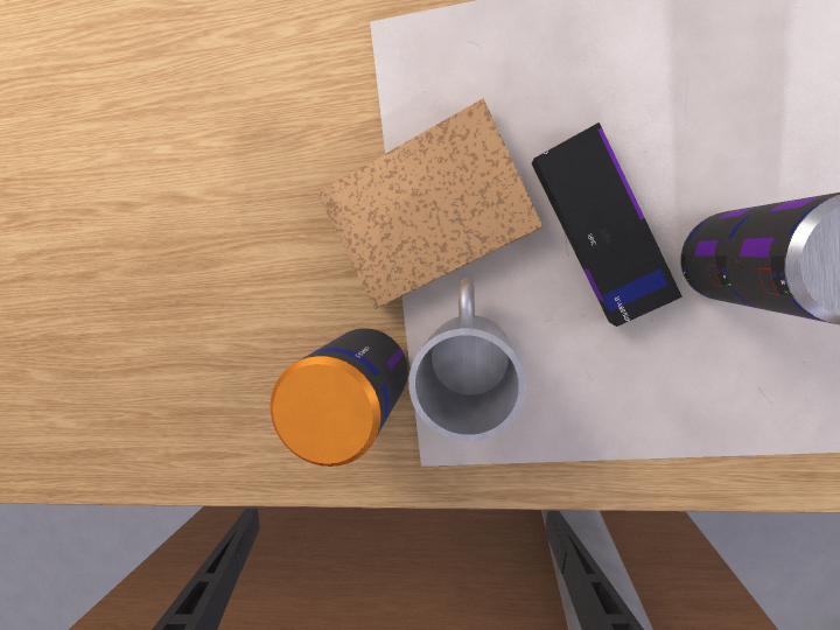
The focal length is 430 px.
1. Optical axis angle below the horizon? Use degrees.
78
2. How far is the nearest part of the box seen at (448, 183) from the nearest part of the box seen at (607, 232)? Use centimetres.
1.4
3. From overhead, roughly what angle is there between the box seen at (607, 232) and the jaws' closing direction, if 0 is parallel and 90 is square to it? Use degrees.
61
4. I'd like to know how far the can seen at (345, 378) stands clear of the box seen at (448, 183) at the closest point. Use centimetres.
2.0
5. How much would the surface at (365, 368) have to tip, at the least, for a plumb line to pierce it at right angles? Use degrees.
89
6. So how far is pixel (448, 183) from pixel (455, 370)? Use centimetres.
15.0
